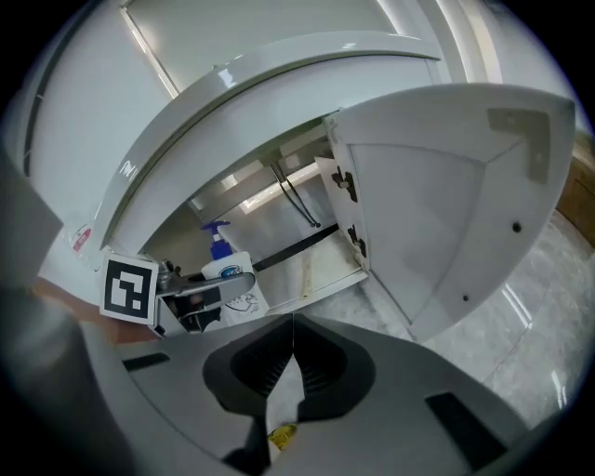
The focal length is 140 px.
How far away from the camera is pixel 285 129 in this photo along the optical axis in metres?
0.191

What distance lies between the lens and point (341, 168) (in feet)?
0.829

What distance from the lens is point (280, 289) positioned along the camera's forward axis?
55.5 centimetres

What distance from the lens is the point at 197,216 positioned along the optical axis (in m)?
0.620

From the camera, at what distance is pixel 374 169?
6.40 inches

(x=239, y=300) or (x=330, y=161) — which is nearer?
(x=239, y=300)

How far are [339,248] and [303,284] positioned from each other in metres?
0.203

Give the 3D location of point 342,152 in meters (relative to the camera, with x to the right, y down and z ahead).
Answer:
(0.080, -0.157, 0.214)

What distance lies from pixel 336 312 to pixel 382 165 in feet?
2.021

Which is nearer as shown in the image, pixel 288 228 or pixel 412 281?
pixel 412 281

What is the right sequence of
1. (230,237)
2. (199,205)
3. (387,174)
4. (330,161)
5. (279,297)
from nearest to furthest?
(387,174), (330,161), (279,297), (199,205), (230,237)

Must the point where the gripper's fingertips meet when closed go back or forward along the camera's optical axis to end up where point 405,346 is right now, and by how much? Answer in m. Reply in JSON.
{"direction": "back", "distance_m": 0.055}

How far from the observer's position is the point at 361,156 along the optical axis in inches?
6.80

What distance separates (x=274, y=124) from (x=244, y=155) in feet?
0.235

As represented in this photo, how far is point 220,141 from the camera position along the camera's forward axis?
181 millimetres

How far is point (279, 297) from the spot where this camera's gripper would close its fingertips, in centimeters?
45.4

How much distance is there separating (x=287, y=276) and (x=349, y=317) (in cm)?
32.6

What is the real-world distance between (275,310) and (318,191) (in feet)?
2.020

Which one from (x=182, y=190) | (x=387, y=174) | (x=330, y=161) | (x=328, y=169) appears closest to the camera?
(x=387, y=174)

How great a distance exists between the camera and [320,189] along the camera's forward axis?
0.719 meters

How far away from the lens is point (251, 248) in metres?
0.875

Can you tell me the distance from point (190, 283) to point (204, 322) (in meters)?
0.072

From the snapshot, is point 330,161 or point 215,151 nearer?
point 215,151

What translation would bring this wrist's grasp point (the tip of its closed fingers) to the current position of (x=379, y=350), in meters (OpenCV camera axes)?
(0.048, -0.001, -0.053)

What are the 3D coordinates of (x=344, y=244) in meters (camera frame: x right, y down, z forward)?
(0.196, 0.007, 0.558)

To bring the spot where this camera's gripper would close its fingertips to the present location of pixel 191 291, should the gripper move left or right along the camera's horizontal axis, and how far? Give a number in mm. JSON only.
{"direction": "left", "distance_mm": 115}

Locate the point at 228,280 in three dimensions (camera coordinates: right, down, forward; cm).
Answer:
(-8.8, 4.8, 16.9)
